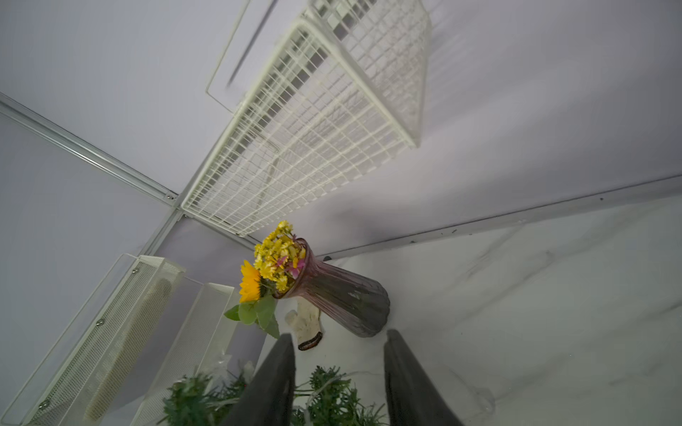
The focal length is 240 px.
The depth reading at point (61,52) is 0.37 metres.
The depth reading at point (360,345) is 0.48 metres.
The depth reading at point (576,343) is 0.26 metres.
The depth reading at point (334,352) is 0.52 metres.
